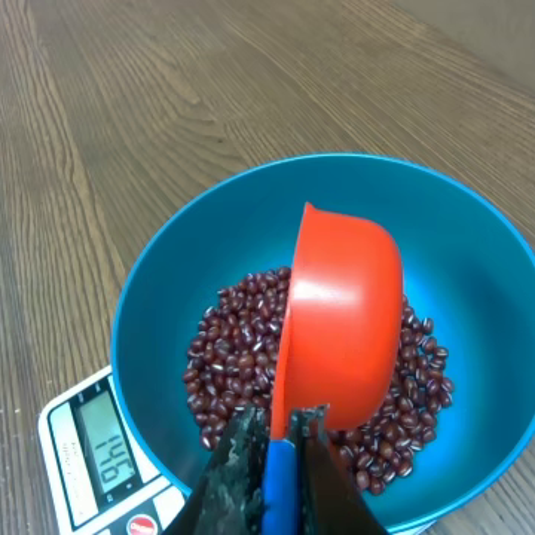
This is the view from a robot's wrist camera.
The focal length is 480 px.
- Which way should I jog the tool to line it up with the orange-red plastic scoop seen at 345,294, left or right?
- From what I can see, right.
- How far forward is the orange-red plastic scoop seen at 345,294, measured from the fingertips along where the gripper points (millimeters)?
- Something like 31 mm.
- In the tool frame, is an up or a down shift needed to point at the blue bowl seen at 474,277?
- Move down.
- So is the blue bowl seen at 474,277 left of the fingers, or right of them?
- Right, as far as I can tell.
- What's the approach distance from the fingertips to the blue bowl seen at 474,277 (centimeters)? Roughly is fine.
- Around 13 cm forward.
